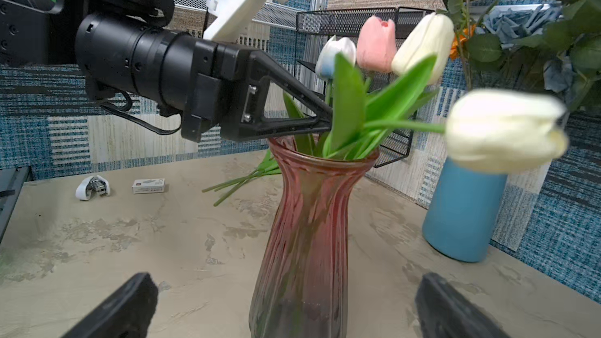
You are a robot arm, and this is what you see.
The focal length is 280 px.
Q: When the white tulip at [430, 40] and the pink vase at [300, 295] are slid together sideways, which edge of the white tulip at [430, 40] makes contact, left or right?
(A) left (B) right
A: A
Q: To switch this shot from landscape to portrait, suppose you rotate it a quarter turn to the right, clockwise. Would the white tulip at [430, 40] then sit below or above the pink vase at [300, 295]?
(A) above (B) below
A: B
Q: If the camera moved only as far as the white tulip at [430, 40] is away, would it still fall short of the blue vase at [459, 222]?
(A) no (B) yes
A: B
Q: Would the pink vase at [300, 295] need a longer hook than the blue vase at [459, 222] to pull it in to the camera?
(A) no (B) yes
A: A
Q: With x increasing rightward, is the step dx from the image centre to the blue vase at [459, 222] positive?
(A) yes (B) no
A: A
